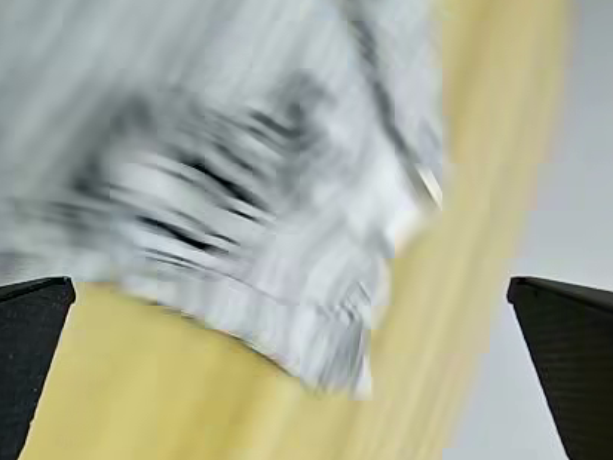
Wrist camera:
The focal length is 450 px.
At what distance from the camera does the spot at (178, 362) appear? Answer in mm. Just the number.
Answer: 177
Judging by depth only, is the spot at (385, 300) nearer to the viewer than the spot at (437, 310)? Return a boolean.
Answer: True
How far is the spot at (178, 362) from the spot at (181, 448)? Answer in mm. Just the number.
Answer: 42
